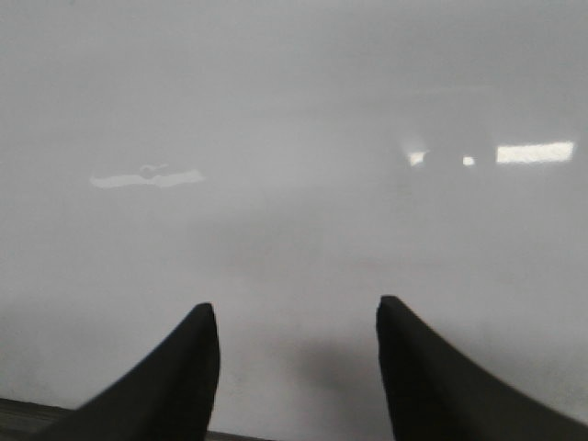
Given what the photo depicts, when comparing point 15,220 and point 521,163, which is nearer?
point 521,163

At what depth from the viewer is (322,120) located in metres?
0.174

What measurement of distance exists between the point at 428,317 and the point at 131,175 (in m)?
0.145

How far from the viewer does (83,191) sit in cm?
22.3

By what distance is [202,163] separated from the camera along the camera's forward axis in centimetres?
19.7

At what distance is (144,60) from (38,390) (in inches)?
8.06

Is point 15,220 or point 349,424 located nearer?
point 349,424

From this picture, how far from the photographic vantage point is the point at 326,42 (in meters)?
0.167

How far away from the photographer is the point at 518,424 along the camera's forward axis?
0.209 ft

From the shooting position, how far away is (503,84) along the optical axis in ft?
0.493

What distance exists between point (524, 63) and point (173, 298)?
17.6 cm

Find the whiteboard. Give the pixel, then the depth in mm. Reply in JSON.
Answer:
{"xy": [294, 138], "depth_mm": 179}

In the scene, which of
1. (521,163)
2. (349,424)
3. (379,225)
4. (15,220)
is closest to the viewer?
(521,163)

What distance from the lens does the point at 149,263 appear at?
0.717 feet

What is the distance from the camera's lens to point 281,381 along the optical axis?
0.207 m

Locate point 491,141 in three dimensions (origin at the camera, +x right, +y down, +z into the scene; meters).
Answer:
(0.067, -0.024, 0.155)

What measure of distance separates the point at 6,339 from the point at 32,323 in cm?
2.8

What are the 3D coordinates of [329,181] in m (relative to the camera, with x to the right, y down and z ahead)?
(0.013, -0.012, 0.178)
